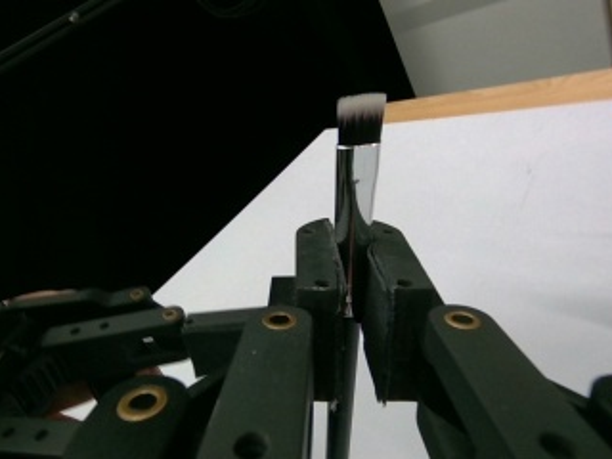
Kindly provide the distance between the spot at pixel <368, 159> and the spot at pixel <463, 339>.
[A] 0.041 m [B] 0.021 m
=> A
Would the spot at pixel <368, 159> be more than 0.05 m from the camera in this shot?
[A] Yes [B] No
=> A
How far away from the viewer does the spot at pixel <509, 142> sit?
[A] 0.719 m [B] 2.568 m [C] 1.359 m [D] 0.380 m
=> D
